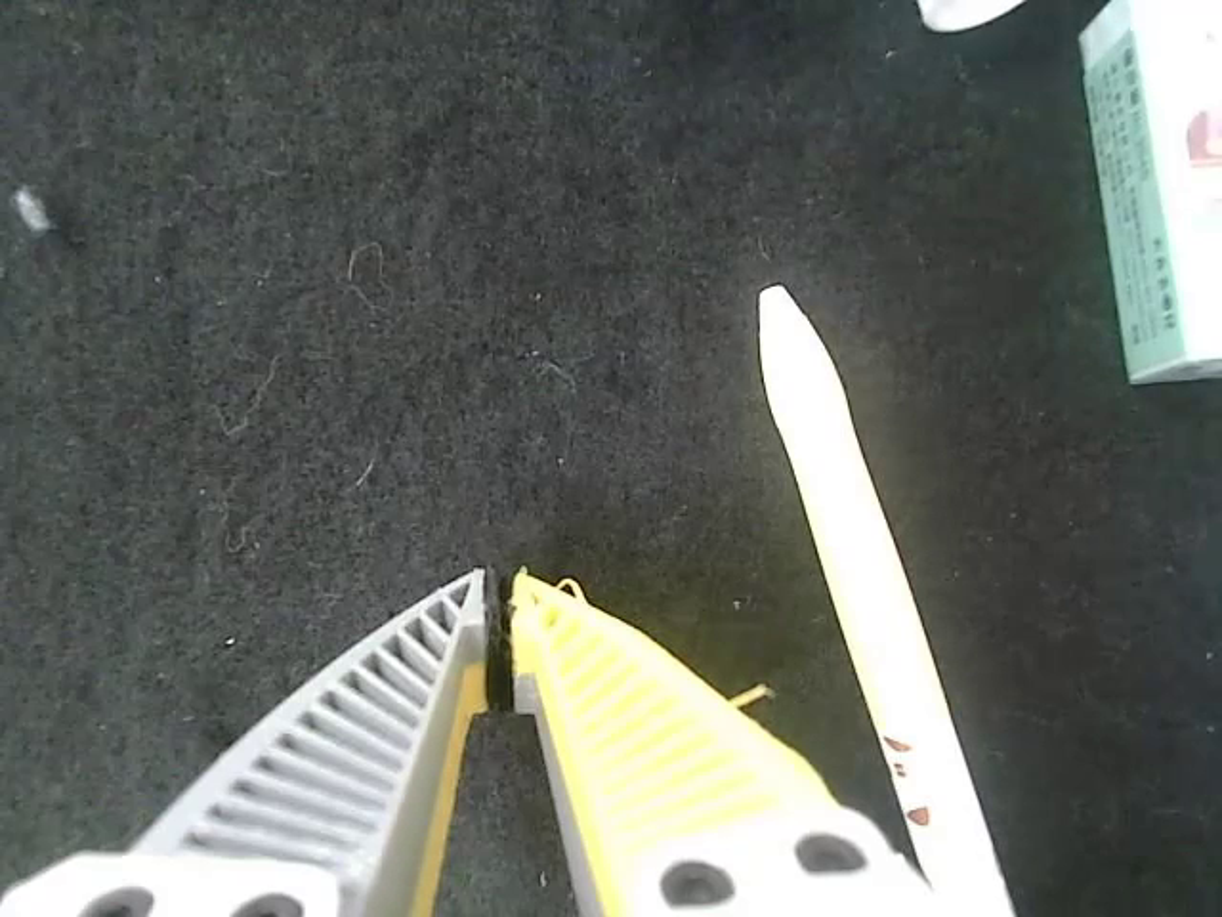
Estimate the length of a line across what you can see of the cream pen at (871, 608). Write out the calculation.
Actual size: about 1.3 cm
Endpoints: (839, 619), (912, 595)
Size in the image = sqrt((912 - 839)^2 + (619 - 595)^2) = 77 px
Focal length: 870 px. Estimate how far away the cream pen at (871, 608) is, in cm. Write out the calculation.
Distance = focal length * actual size / size in the image = 870 * 1.3 / 77 = 14.7 cm
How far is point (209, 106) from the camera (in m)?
0.187
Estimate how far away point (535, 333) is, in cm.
17.6
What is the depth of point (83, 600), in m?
0.175
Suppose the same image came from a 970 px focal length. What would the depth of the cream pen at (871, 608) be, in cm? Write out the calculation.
Distance = focal length * actual size / size in the image = 970 * 1.3 / 77 = 16.4 cm
